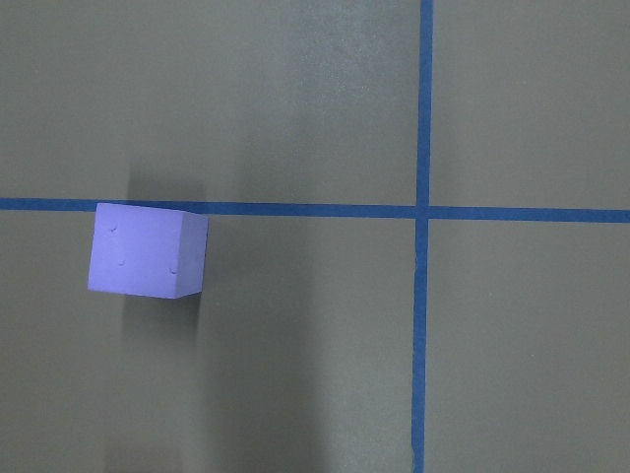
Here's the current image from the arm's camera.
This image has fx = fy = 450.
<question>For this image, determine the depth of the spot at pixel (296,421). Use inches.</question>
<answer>Roughly 14.1 inches.</answer>
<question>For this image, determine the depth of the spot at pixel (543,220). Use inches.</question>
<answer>Roughly 14.0 inches.</answer>
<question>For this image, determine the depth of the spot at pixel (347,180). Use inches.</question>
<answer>Roughly 14.3 inches.</answer>
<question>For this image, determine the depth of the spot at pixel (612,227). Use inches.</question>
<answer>Roughly 13.9 inches.</answer>
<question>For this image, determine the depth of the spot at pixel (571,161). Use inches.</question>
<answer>Roughly 14.0 inches.</answer>
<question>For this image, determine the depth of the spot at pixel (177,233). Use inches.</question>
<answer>Roughly 12.1 inches.</answer>
